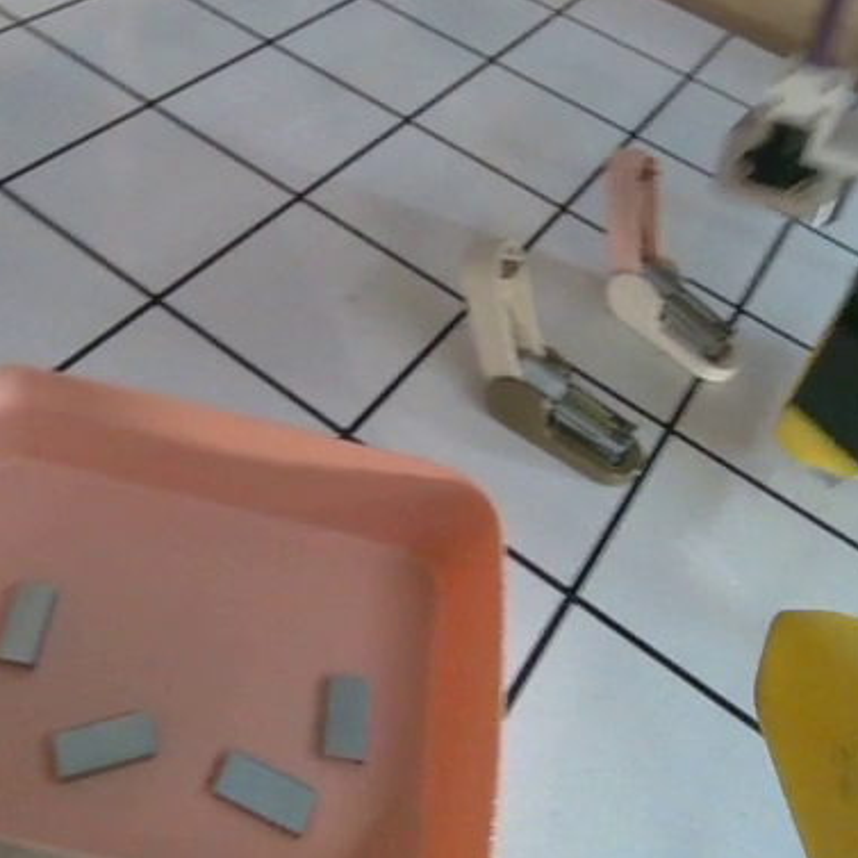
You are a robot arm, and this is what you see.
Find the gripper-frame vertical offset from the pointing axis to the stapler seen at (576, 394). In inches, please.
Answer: 4.4 down
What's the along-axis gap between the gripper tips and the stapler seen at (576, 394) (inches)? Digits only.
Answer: 9.4
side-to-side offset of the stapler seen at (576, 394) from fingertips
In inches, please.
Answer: 3.9 to the right
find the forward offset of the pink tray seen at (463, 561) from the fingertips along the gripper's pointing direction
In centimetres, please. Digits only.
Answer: 16.3
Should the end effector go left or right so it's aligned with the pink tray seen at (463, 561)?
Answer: right
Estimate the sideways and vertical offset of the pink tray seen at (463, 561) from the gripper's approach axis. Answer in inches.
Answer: 1.8 to the right, 5.1 down
